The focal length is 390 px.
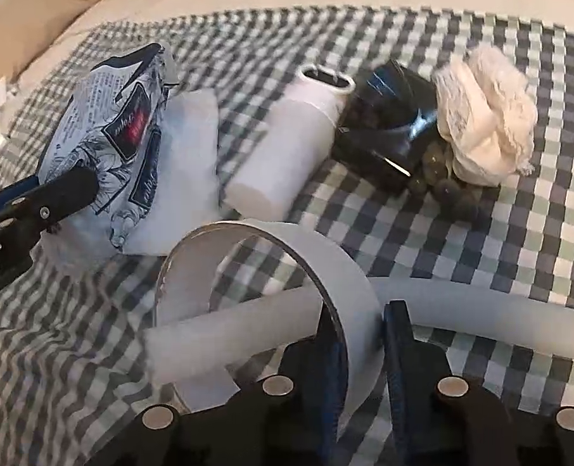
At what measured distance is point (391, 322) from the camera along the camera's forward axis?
10.4 cm

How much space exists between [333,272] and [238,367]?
9.4cm

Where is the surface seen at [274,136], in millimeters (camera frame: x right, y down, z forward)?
(-7, -51, 203)

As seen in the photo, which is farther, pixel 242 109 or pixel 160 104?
pixel 242 109

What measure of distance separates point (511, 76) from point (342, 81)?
0.10 meters

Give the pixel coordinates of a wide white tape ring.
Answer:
(269, 285)

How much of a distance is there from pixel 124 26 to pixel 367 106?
0.46 metres

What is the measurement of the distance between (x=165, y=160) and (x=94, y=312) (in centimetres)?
11.0

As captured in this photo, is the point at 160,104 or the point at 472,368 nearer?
the point at 472,368

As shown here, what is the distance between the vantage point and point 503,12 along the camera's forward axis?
25.3 centimetres

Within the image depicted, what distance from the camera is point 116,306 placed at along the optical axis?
0.22 metres

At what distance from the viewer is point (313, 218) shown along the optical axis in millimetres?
207

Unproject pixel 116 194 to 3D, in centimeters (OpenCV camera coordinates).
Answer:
(-9.1, -1.9, 19.3)

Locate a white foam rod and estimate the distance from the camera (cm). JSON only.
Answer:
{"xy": [491, 317], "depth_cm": 14.6}

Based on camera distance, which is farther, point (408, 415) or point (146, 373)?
point (146, 373)

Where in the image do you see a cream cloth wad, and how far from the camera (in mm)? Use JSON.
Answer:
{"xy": [491, 114], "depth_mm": 147}

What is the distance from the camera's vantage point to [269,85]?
0.944 feet

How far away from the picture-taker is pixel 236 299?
0.20m

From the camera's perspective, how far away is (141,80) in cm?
19.3

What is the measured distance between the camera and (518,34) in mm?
227

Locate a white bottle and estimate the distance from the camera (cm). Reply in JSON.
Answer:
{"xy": [288, 140], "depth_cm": 20.0}
